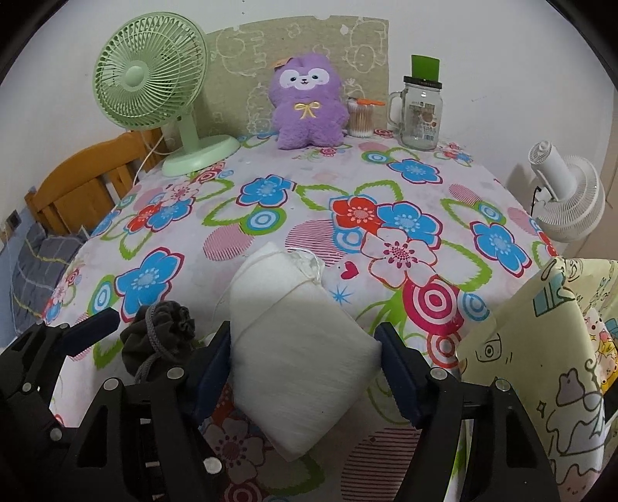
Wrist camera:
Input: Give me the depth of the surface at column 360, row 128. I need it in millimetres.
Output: Looks like 410 millimetres.
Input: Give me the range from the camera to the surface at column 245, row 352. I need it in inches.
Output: Depth: 3.7 inches.
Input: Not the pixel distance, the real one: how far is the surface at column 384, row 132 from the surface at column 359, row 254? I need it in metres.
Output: About 0.400 metres apart.
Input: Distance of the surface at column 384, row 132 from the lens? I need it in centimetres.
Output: Approximately 45.0 centimetres.
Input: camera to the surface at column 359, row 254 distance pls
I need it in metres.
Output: Estimated at 0.200 metres.
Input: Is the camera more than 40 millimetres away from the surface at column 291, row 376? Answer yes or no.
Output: Yes
